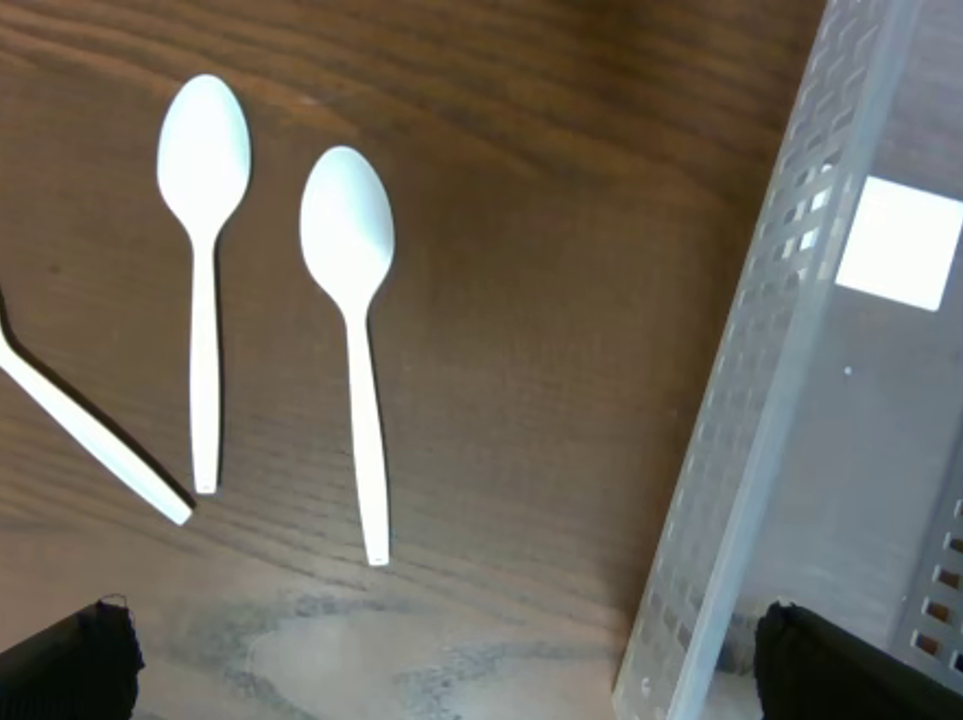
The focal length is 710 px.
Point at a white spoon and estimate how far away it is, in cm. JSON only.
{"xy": [201, 156], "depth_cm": 28.2}
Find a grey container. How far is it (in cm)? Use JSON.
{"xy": [905, 483], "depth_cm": 28.6}
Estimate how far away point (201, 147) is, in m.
0.282
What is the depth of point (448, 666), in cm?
29.0
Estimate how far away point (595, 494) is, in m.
0.288
